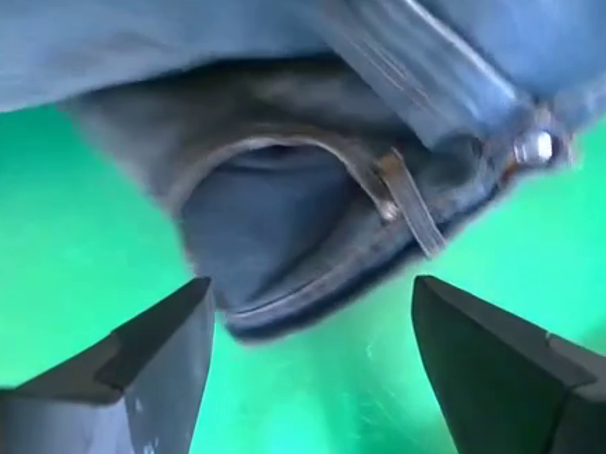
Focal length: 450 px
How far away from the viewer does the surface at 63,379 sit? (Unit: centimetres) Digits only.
6.0

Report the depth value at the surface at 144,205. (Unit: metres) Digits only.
0.278

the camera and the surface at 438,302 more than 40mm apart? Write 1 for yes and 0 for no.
1

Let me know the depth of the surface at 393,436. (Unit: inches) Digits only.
11.5

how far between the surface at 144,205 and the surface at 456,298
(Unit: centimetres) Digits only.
22.9

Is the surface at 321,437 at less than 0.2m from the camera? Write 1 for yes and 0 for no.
0

